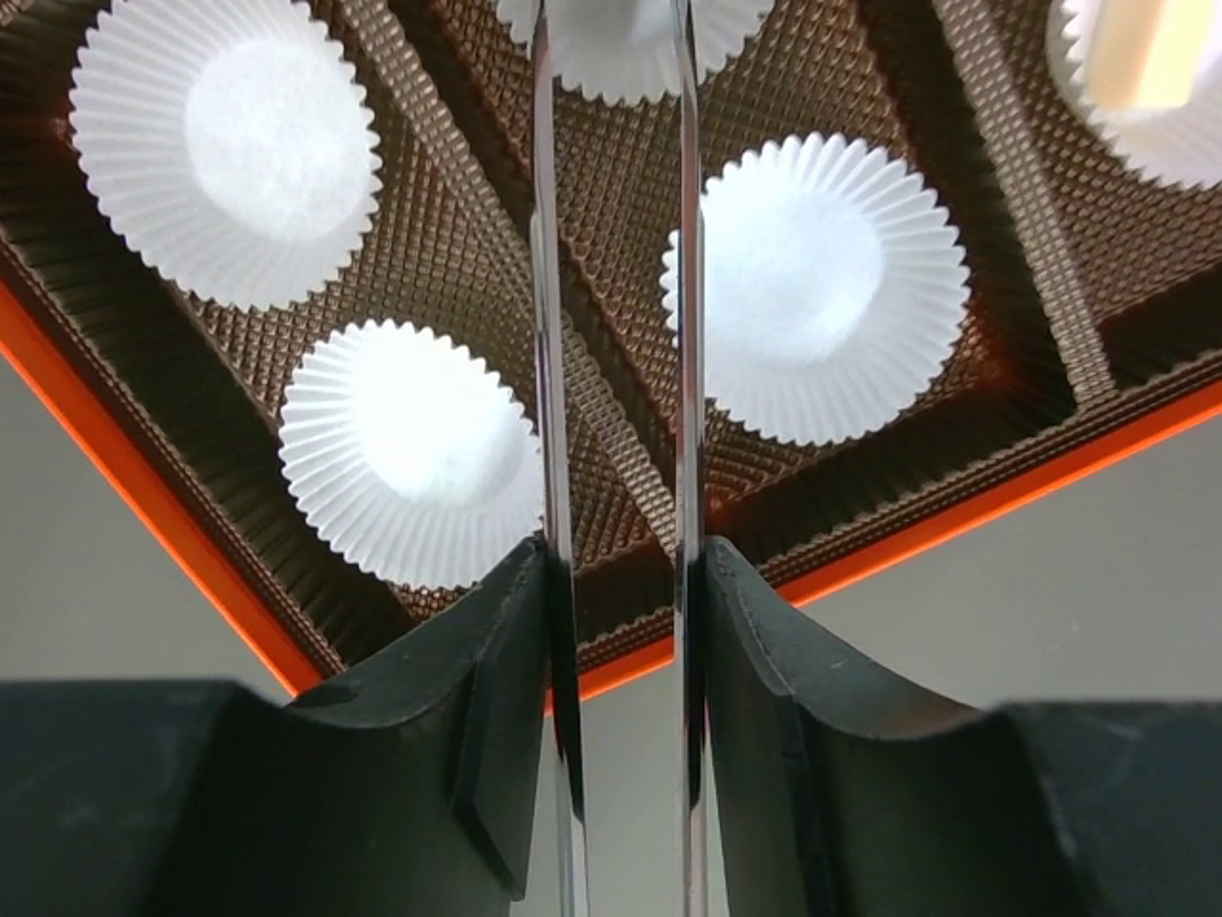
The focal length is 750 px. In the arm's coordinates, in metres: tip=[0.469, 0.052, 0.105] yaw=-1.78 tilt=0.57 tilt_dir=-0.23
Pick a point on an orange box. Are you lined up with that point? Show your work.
Orange box: at (134, 478)
Where the gripper would land: (625, 495)
Gap right in the picture ≈ -0.116 m
Gap up in the picture ≈ 0.008 m
Picture right, in the arm's axes = (cos(yaw), sin(yaw)) = (cos(-1.78), sin(-1.78)) = (-0.208, -0.978)
Picture up, in the arm's axes = (-sin(yaw), cos(yaw)) = (0.978, -0.208)
Move = gap right × picture right + gap up × picture up = -0.116 × (-0.208, -0.978) + 0.008 × (0.978, -0.208) = (0.032, 0.112) m
Goal = tip + move = (0.469, 0.052) + (0.032, 0.112) = (0.501, 0.164) m
Length of the move = √(0.032² + 0.112²) = 0.116 m
Lined up (within 0.02 m)? 0.116 ≥ 0.02, so no
